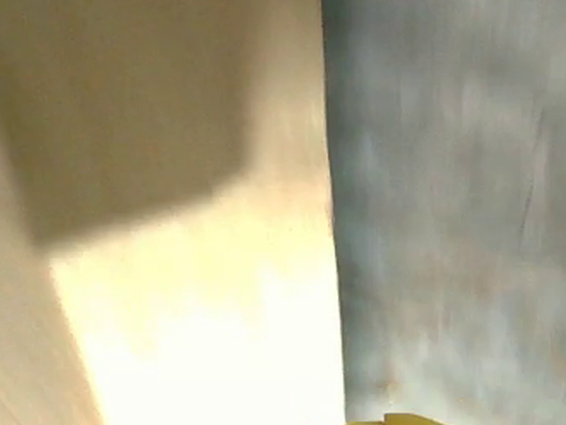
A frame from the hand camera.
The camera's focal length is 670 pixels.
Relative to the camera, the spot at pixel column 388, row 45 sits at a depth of 0.101 meters.
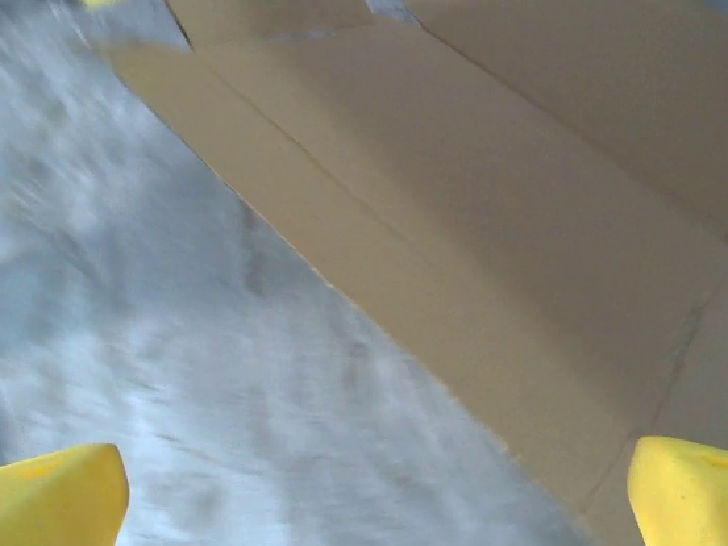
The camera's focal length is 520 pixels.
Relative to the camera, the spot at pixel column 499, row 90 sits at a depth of 0.381 meters.
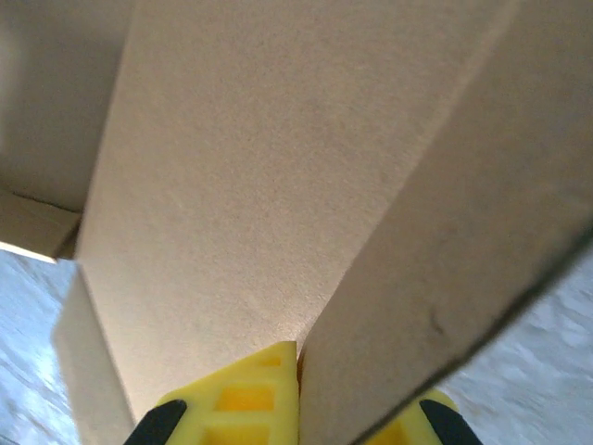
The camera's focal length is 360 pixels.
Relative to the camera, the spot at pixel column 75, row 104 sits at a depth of 0.180 meters.
